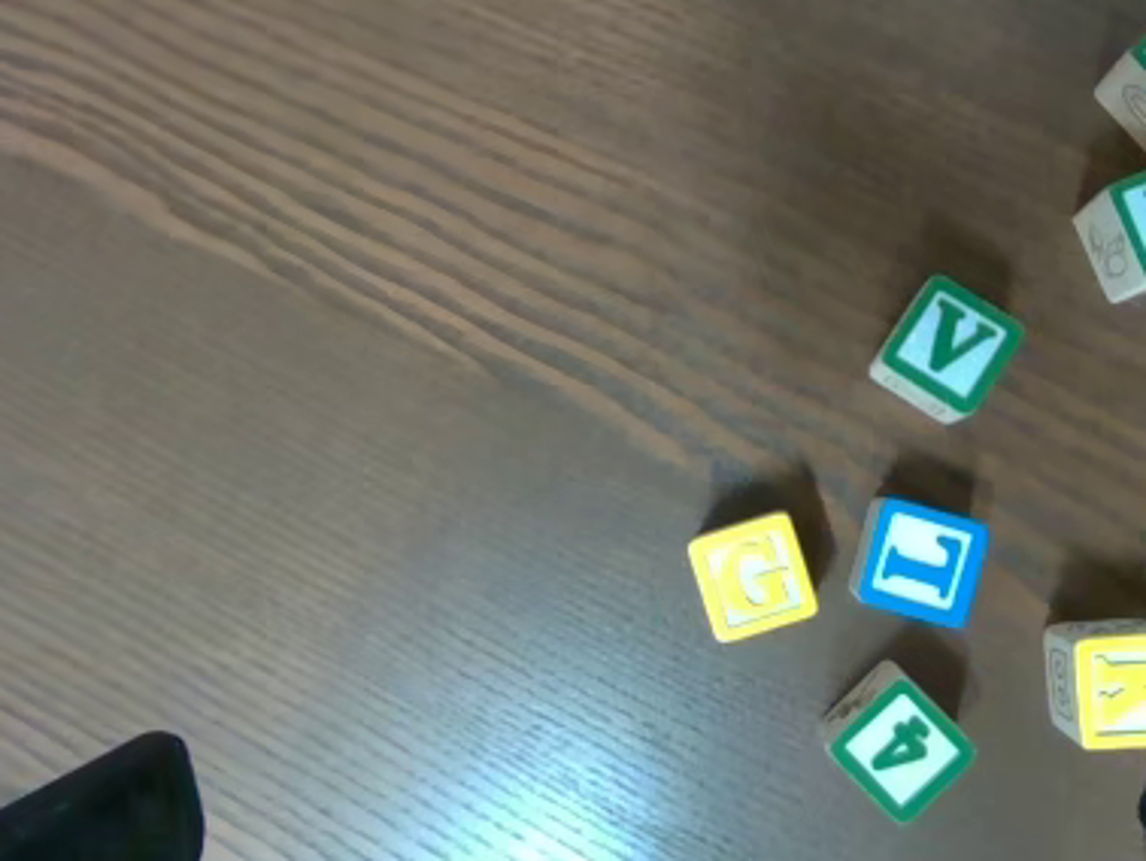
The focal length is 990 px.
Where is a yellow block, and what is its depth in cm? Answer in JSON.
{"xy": [747, 556], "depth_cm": 27.6}
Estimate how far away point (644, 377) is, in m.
0.311
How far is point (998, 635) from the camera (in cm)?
29.8
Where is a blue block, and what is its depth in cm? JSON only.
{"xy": [920, 556], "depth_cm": 27.1}
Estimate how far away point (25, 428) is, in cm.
33.0
